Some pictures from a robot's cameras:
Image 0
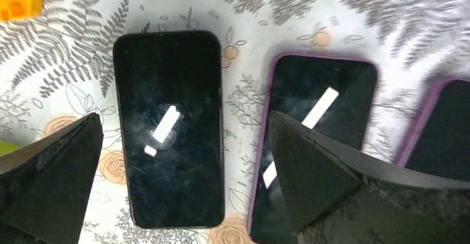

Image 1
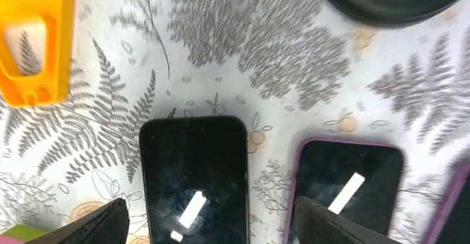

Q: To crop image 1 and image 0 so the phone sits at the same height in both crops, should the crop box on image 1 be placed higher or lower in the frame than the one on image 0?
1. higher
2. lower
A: 2.
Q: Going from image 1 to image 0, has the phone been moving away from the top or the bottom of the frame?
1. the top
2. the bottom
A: 2.
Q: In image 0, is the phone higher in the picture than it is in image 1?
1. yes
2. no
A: 1.
